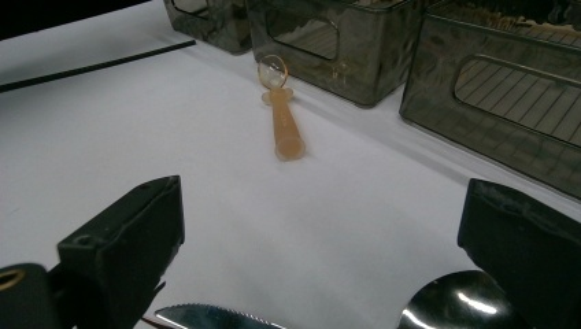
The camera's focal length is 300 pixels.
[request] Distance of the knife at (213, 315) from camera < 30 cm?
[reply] yes
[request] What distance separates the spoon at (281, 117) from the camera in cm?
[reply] 22.2
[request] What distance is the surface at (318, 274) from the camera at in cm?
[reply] 14.7
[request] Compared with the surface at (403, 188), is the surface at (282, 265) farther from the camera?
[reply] no
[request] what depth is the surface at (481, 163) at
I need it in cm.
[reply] 19.2
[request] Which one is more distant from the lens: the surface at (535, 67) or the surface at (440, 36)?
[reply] surface at (440, 36)
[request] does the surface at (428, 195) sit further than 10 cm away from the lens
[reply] yes
